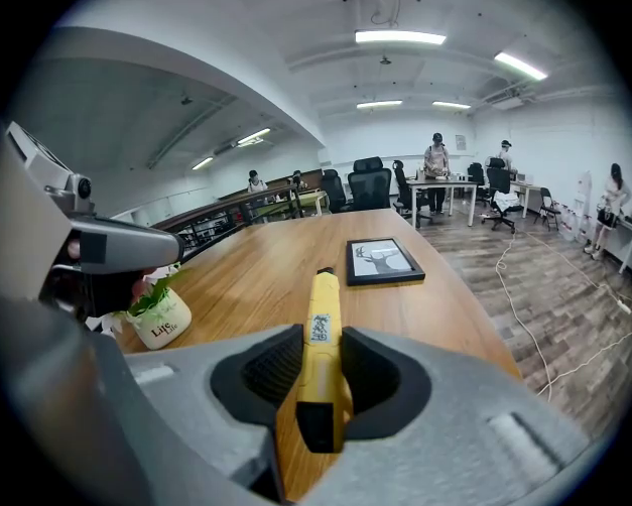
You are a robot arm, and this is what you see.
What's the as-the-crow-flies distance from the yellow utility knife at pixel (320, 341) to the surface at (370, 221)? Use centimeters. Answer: 64.3cm.
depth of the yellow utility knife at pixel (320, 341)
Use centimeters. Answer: 10.7cm.
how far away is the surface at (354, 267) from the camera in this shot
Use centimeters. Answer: 33.2cm.
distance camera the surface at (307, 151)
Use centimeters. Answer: 479.6cm.
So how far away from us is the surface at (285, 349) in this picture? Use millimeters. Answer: 81mm.
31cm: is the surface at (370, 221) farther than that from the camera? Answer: Yep.
